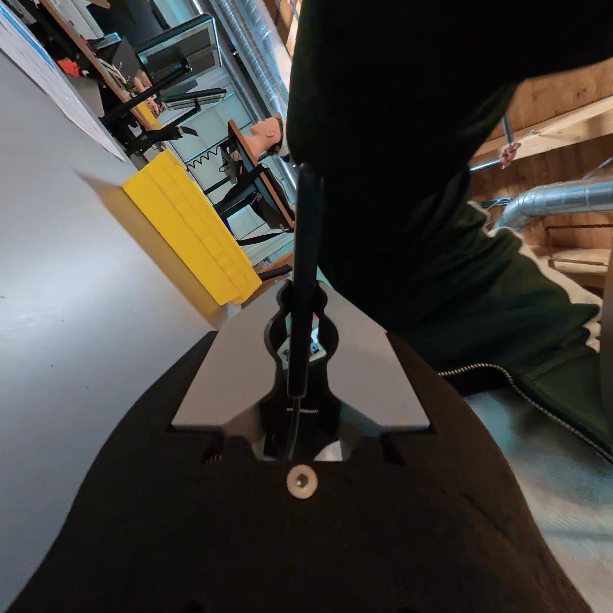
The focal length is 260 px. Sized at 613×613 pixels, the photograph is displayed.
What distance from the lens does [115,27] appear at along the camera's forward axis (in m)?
4.250

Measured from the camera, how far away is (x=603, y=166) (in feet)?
6.594

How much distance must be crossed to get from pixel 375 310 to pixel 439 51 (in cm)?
22.4

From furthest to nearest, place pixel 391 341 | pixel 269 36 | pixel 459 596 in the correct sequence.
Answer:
1. pixel 269 36
2. pixel 391 341
3. pixel 459 596

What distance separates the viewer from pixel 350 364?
8.2 cm

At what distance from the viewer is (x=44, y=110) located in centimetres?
33.6

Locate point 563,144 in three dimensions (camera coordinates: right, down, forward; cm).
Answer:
(180.4, -114.2, 180.8)

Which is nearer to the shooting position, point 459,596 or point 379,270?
point 459,596

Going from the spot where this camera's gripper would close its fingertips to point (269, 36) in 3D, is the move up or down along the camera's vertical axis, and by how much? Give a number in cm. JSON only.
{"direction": "up", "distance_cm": 405.4}

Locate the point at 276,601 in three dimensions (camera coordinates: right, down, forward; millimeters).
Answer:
(-4, 43, 37)

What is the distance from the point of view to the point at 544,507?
0.189 m

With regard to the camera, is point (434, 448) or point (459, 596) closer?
point (459, 596)

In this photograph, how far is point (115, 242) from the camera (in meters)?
0.284

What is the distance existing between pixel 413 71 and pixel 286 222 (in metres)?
1.840

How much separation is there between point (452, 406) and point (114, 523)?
0.258 feet

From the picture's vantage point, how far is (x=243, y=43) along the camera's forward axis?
14.539ft

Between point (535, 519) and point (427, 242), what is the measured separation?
229mm

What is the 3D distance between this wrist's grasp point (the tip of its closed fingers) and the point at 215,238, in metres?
0.394

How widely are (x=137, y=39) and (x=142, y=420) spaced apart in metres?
6.997

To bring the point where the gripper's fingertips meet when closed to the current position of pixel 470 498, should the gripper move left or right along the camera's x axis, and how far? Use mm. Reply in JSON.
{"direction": "right", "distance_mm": 33}

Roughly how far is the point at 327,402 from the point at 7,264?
0.194m

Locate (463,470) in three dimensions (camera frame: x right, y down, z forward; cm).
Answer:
(3.4, 3.6, 5.6)

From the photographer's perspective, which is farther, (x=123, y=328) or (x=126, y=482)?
(x=123, y=328)

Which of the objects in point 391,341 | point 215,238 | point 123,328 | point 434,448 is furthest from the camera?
point 215,238

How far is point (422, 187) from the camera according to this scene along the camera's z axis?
0.170 m

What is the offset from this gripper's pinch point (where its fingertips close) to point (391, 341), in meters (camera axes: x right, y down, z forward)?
(0.030, 0.027, -0.062)

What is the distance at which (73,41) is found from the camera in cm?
190.3
